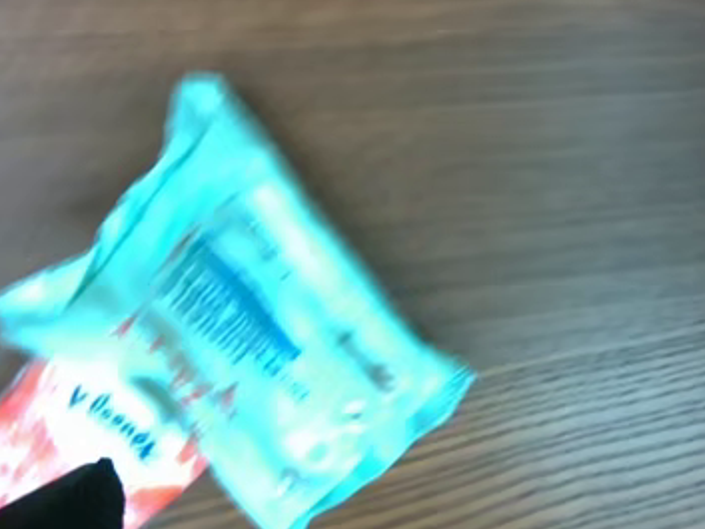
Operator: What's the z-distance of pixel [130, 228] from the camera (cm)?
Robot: 17.0
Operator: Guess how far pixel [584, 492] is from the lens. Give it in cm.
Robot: 26.6
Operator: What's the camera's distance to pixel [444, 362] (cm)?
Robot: 20.9
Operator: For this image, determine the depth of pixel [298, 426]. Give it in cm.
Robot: 19.5
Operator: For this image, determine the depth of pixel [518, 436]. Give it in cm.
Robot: 25.0
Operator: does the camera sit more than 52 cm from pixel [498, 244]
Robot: nope
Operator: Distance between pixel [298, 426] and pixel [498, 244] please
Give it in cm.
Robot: 9.1
